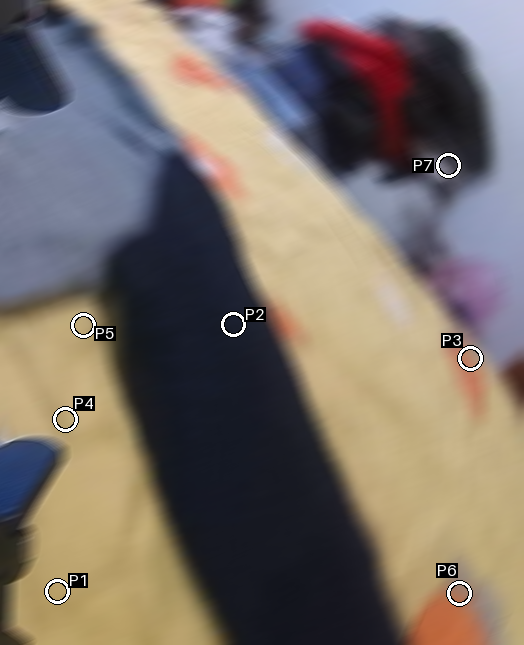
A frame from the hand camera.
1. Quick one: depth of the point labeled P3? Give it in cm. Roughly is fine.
72
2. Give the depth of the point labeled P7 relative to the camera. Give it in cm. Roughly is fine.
199
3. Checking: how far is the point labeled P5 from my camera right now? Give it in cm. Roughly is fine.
22
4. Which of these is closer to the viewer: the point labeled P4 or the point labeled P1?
point labeled P1
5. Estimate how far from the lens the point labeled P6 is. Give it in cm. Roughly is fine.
29
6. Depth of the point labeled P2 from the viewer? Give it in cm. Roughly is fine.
28
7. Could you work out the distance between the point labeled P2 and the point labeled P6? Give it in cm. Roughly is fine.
25
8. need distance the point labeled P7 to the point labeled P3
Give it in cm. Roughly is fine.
154
